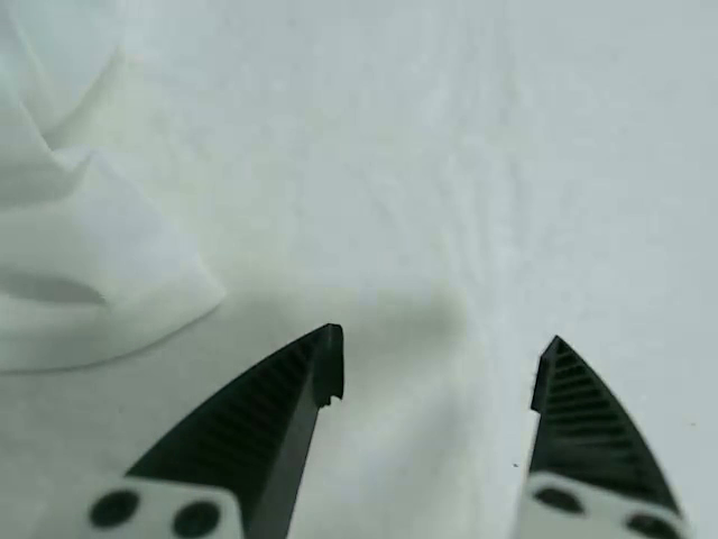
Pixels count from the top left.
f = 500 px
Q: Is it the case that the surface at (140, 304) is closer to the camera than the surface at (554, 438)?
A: no
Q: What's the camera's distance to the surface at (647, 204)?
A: The distance between the camera and the surface at (647, 204) comes out to 16.1 centimeters.
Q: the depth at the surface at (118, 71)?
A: The surface at (118, 71) appears at a camera distance of 15.1 centimeters.
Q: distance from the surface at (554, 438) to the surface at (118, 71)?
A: The direct distance between the surface at (554, 438) and the surface at (118, 71) works out to 15.2 centimeters.
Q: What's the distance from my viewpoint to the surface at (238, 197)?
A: The estimated depth of the surface at (238, 197) from the camera is 15.0 centimeters.
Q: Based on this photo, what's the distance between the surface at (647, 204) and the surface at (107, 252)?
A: A straight line from the surface at (647, 204) to the surface at (107, 252) would be 16.1 centimeters long.
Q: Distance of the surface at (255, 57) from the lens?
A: Seen from the camera, the surface at (255, 57) lies at a depth of 15.5 centimeters.
